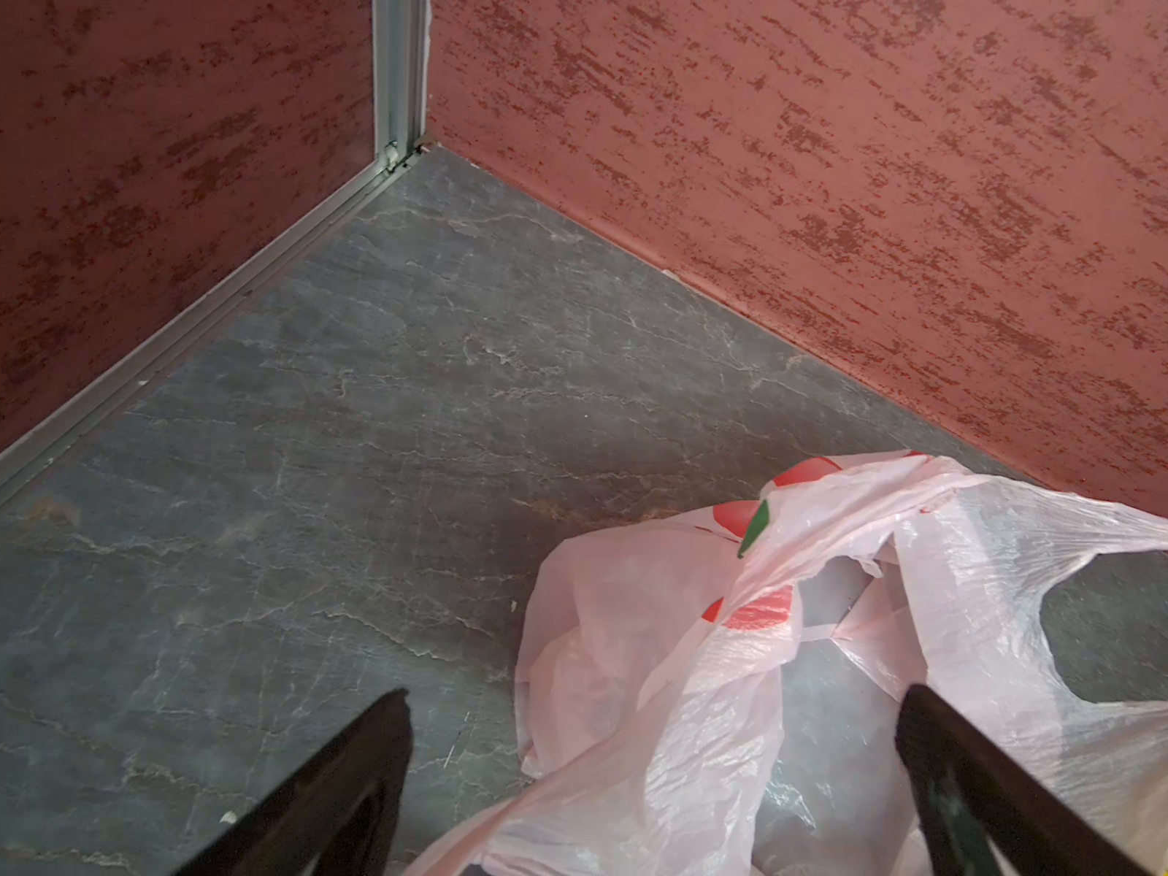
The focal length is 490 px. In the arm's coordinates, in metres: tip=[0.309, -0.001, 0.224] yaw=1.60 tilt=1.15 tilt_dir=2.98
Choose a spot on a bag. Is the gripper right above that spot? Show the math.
Bag: at (668, 643)
Spot straight below the gripper: (485, 790)
Offset right in the picture ≈ 0.058 m
Offset up in the picture ≈ 0.049 m
Picture right, in the arm's axes = (cos(yaw), sin(yaw)) = (cos(1.60), sin(1.60)) = (-0.029, 1.000)
Picture up, in the arm's axes = (-sin(yaw), cos(yaw)) = (-1.000, -0.029)
Move = offset right × picture right + offset up × picture up = 0.058 × (-0.029, 1.000) + 0.049 × (-1.000, -0.029) = (-0.051, 0.057) m
Goal = tip + move = (0.309, -0.001) + (-0.051, 0.057) = (0.258, 0.056) m
Length of the move = √((-0.051)² + 0.057²) = 0.076 m
Lined up (within 0.02 m)? 0.076 ≥ 0.02, so no
